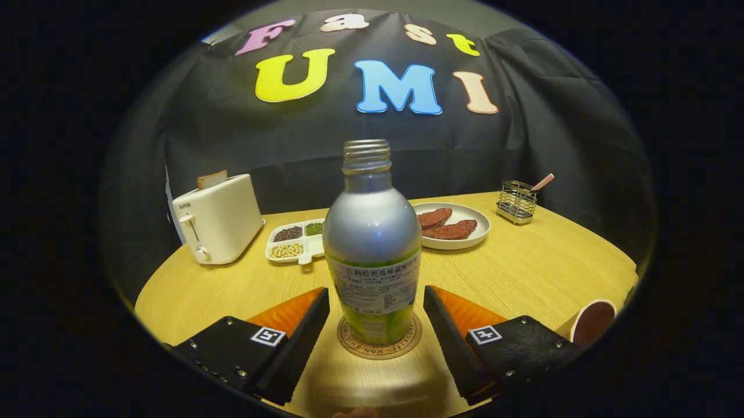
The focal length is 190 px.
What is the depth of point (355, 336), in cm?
14.2
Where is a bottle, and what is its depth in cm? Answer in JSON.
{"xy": [370, 225], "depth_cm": 9.0}
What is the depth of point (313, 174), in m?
0.558
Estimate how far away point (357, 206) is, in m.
0.094
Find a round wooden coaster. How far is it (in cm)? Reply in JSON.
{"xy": [370, 352], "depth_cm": 13.3}
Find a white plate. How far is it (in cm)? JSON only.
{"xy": [463, 213], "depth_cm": 41.4}
